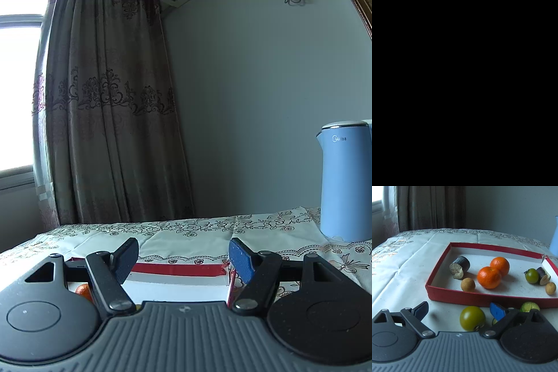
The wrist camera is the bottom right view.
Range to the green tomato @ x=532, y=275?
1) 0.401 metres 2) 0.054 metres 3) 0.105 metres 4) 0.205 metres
4)
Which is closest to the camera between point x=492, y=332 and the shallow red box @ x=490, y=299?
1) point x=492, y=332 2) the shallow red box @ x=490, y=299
1)
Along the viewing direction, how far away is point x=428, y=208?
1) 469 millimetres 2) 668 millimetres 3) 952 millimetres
2)
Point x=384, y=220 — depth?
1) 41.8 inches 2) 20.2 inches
2)
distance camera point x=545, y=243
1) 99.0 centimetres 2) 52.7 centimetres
2)
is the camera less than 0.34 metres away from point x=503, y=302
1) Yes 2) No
1)
